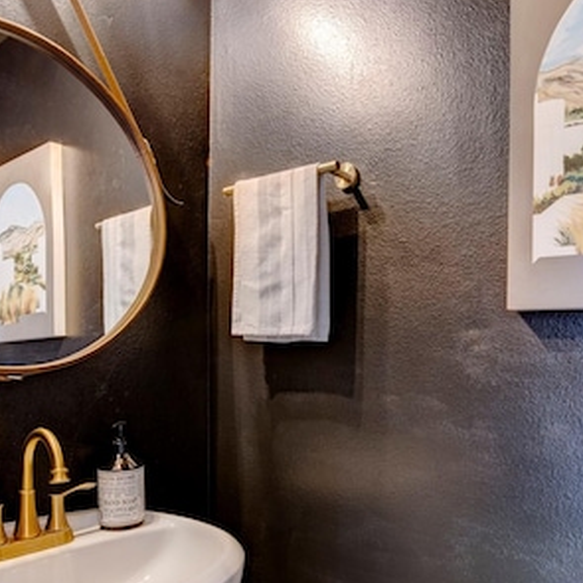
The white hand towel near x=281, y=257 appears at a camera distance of one hundred twenty centimetres.
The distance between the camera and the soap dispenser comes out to one hundred fifteen centimetres.
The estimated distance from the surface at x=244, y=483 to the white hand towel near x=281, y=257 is forty-nine centimetres.
